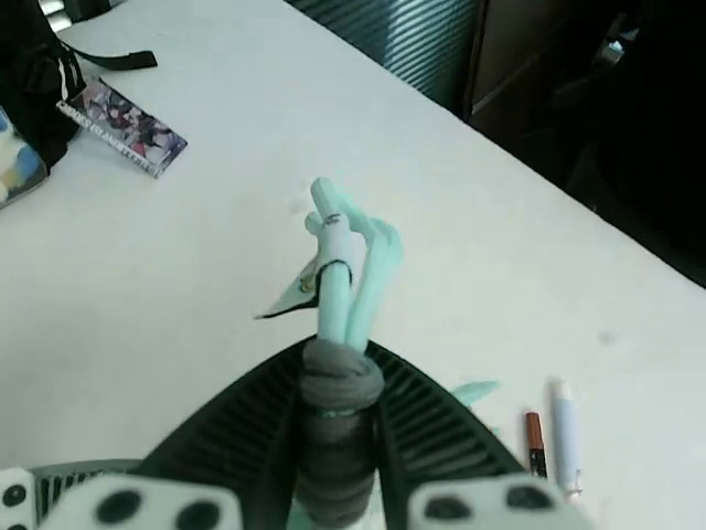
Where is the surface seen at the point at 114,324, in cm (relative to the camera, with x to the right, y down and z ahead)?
(-18.9, 4.4, 37.8)

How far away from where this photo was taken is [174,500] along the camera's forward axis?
2.86 inches

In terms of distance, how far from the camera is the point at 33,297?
0.383m

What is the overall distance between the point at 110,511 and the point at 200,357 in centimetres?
31.6

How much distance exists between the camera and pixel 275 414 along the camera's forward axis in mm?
100

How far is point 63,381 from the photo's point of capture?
35.4 centimetres

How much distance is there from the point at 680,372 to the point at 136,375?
0.418 metres

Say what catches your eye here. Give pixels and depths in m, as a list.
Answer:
- black bag (28, 66): 0.371 m
- card (121, 124): 0.431 m

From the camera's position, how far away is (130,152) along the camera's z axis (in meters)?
0.427

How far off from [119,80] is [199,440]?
50.9 cm

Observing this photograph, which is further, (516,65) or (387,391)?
(516,65)

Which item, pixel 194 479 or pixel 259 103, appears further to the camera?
pixel 259 103

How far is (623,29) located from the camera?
4.754 ft

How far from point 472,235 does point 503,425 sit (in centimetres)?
16.6

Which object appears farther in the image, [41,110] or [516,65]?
[516,65]

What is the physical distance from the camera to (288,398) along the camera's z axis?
0.106 m

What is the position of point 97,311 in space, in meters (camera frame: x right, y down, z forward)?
(-0.203, 0.036, 0.381)

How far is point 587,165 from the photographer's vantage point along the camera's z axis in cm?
80.1
